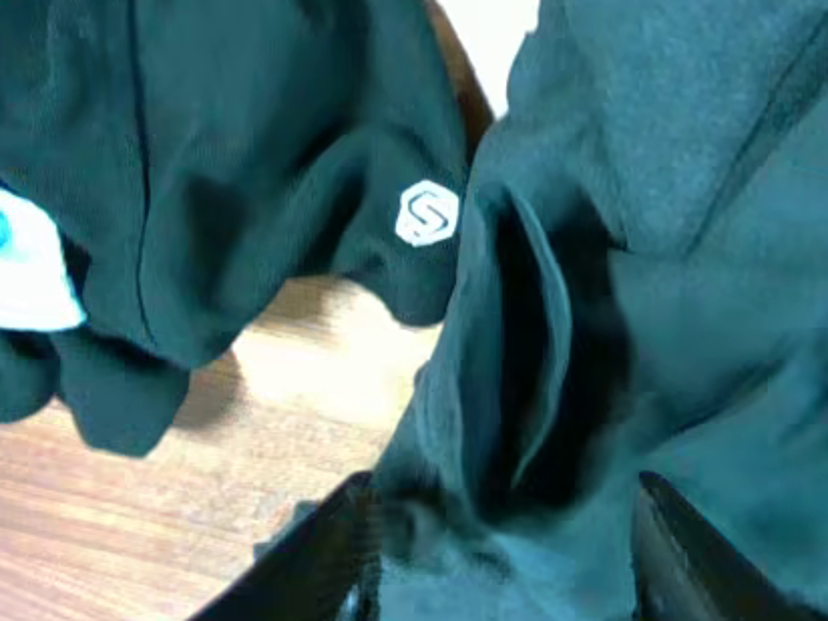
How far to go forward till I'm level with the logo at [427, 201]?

95 millimeters.

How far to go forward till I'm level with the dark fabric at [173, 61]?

98 millimeters.

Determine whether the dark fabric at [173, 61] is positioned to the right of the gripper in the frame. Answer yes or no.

No.

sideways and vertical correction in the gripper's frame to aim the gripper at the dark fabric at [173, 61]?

Left: 84 millimeters, then up: 48 millimeters.

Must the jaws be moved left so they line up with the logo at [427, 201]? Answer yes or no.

Yes.

